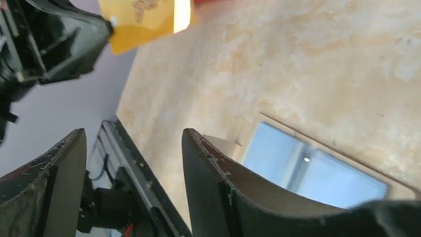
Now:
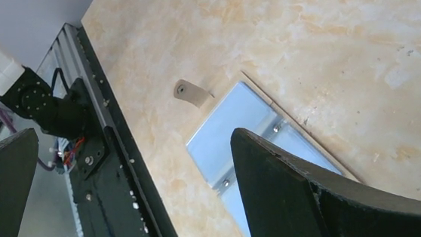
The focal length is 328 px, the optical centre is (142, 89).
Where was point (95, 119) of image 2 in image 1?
[140, 203]
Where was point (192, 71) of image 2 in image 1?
[216, 127]
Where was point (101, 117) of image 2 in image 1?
[146, 199]
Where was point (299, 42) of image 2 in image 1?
[303, 68]
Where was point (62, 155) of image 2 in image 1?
out of view
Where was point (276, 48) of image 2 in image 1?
[285, 81]
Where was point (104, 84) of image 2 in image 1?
[145, 166]
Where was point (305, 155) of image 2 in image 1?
[342, 176]
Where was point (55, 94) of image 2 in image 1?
[102, 189]
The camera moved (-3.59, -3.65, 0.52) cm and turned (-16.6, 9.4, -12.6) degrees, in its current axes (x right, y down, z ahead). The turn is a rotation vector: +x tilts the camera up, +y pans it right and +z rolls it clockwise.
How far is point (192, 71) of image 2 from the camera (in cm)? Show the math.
Same point in image 1: (216, 127)
Lens distortion: small
Corrected for the turn = (216, 127) rotated by (16.6, -9.4, 12.6) degrees = (162, 41)
Disparity in x = 162 - 192 = -30 px
Pixels from centre = 162 - 142 = 20 px
Depth = (focal length * move right - pixels from centre * move ahead) / disparity = (328 * (-3.59) - 20 * 0.52) / (-30) = (-1177.52 - 10.4) / (-30) = -1187.92 / (-30) = 39.6 cm
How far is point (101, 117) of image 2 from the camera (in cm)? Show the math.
Same point in image 1: (146, 199)
Lens distortion: small
Corrected for the turn = (146, 199) rotated by (16.6, -9.4, 12.6) degrees = (80, 94)
Disparity in y = 94 - 117 = -23 px
Pixels from centre = 94 - 89 = 5 px
Depth = (focal length * move down - pixels from centre * move ahead) / disparity = (328 * (-3.65) - 5 * 0.52) / (-23) = (-1197.2 - 2.6) / (-23) = -1199.8 / (-23) = 52.2 cm
